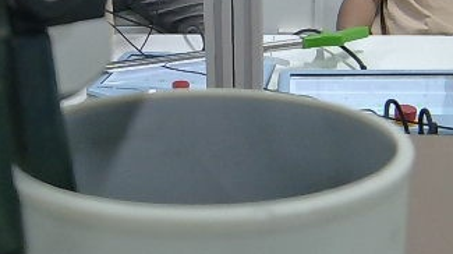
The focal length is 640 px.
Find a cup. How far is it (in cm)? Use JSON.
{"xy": [225, 246], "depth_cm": 9.8}
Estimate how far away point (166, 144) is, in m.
0.169
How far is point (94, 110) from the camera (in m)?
0.161
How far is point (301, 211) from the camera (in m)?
0.097
